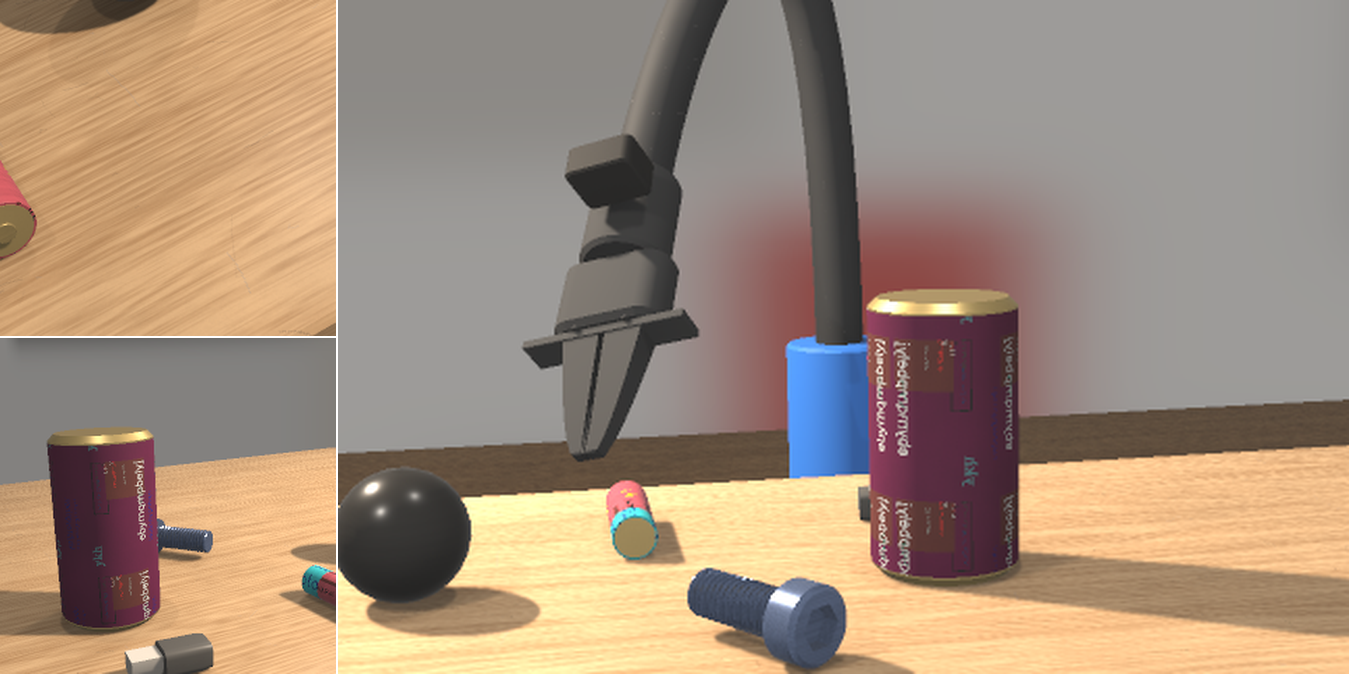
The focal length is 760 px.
Operator: Need the farther of the surface at (162,15) and the surface at (322,105) from the camera. Use a full sentence.
Robot: As for the surface at (162,15) and the surface at (322,105), the farther away is the surface at (162,15).
Operator: How far is the surface at (271,61) from me, looking through this camera? Use a full sentence.
Robot: The surface at (271,61) appears at a camera distance of 0.27 m.
Operator: How far away from the viewer does the surface at (81,66) sit? Use a full sentence.
Robot: The distance between the camera and the surface at (81,66) comes out to 0.29 m.
Operator: what depth is the surface at (335,172) at
Use a full sentence.
Robot: The surface at (335,172) has a depth from the camera of 0.23 m.
Operator: Estimate the camera's range to the surface at (99,170). Use a full sentence.
Robot: Looking through the camera, the surface at (99,170) is about 0.25 m away.
